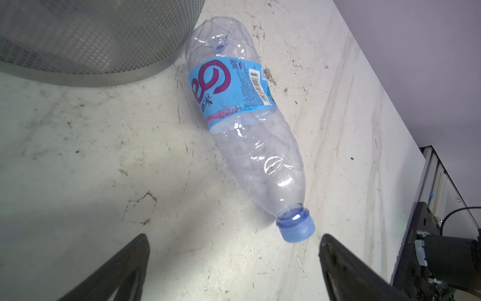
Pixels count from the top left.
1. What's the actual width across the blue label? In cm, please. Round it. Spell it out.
four centimetres
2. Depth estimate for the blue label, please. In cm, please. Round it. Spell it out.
fourteen centimetres
